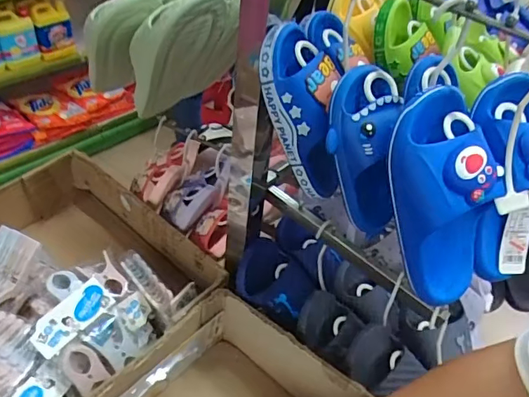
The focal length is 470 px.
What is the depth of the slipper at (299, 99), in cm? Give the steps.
Edges: (299, 26), (299, 185)
Physical size parallel to the image plane: about 17.1 cm
Apparent size = 185 - 26 = 159 px
Distance = focal length * physical size / apparent size = 470 * 17.1 / 159 = 50.5 cm
